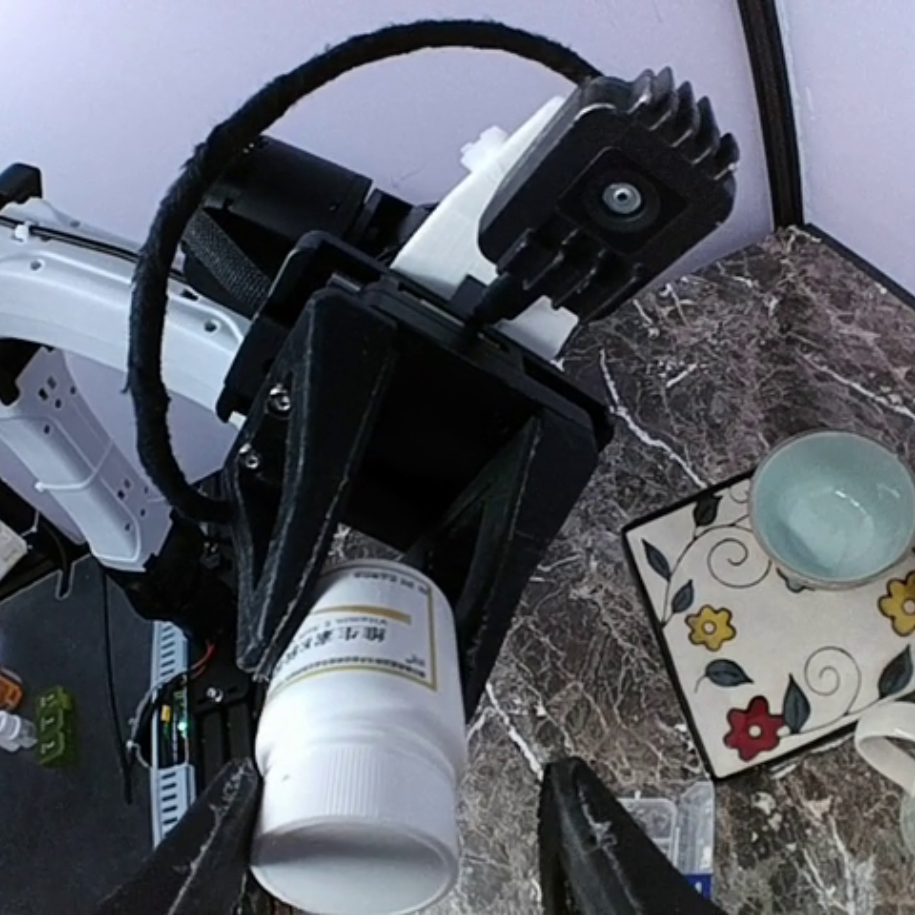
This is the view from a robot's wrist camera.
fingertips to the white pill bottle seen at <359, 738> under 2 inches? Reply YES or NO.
YES

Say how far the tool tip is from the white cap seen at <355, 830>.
around 0.024 meters

